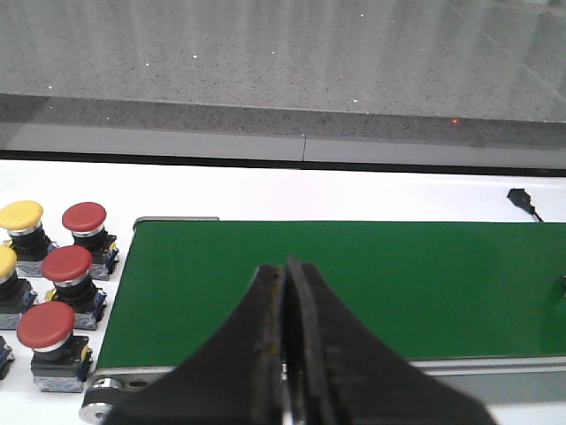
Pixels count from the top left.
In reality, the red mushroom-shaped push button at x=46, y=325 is 0.038 metres wide.
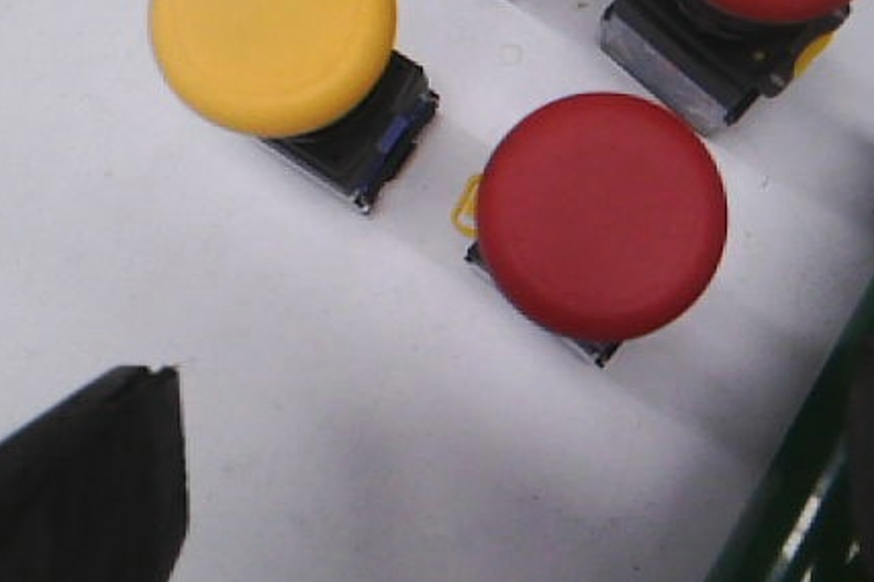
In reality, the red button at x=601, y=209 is 0.037 metres wide.
